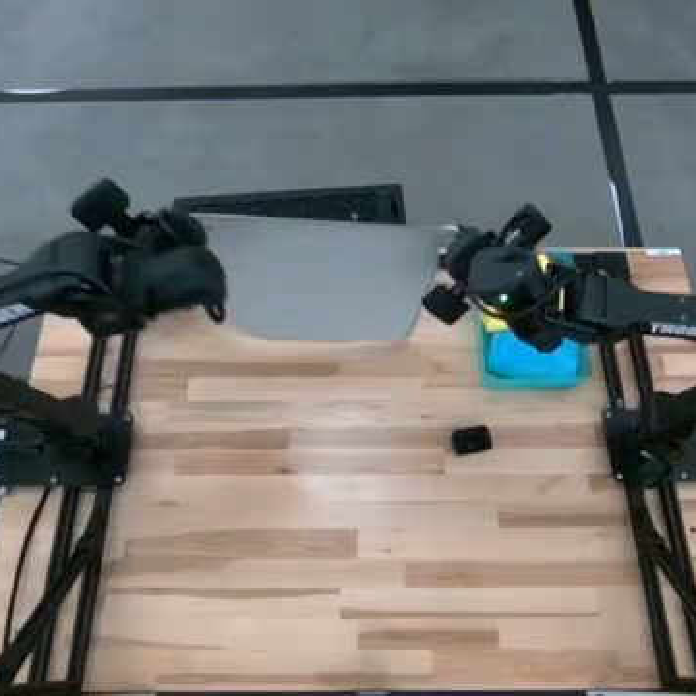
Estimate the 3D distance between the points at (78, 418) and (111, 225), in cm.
33.7
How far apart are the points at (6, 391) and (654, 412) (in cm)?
88.0
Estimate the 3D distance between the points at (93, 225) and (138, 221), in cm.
5.1
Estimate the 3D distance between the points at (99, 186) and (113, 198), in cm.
1.8
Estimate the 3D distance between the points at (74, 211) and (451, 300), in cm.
45.7
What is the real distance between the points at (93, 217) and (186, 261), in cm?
15.9
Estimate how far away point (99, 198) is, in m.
0.67
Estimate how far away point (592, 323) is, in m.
0.67
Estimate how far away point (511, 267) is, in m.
0.65
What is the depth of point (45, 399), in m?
0.85
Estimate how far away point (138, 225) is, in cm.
71.7
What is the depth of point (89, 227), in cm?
68.9
